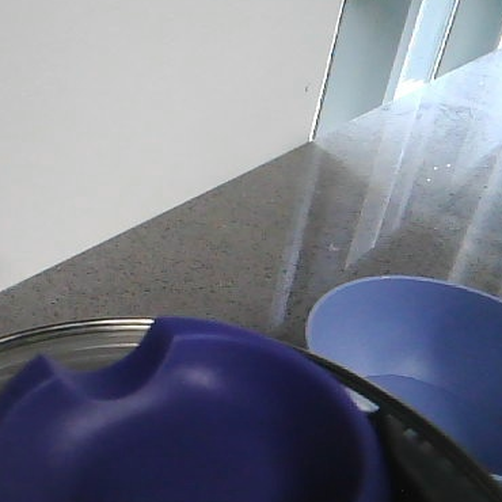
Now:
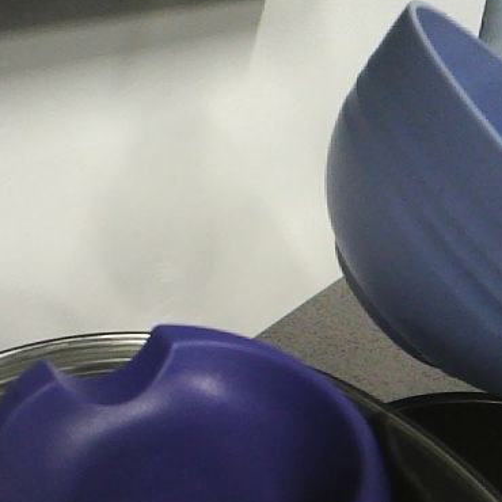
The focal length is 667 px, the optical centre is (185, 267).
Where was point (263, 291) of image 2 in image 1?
[55, 212]
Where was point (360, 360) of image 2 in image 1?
[164, 301]
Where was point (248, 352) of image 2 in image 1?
moved
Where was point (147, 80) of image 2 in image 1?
out of view
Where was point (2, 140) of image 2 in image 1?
out of view
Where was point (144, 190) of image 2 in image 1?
out of view
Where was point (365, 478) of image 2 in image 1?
on the gripper
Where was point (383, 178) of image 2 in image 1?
out of view
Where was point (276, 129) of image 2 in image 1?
out of view
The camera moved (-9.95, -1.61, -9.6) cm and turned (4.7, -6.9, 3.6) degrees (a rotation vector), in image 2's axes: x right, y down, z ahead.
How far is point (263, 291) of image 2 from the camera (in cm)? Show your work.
In image 1: (55, 212)
Lens distortion: small
With the camera's turn undone = (55, 212) rotated by (-4.7, 6.9, -3.6) degrees = (136, 273)
Shift in x = 136 - 263 = -127 px
Pixels from centre = 136 - 185 = -49 px
Depth = (focal length × move right - pixels from centre × move ahead) / shift = (667 × (-9.95) - (-49) × (-9.6)) / (-127) = (-6636.65 - 470.4) / (-127) = -7107.05 / (-127) = 56.0 cm
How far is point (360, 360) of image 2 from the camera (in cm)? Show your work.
In image 1: (164, 301)
Lens distortion: small
With the camera's turn undone = (164, 301) rotated by (-4.7, 6.9, -3.6) degrees = (249, 355)
Shift in x = 249 - 360 = -111 px
Pixels from centre = 249 - 185 = 64 px
Depth = (focal length × move right - pixels from centre × move ahead) / shift = (667 × (-9.95) - 64 × (-9.6)) / (-111) = (-6636.65 - (-614.4)) / (-111) = -6022.25 / (-111) = 54.3 cm
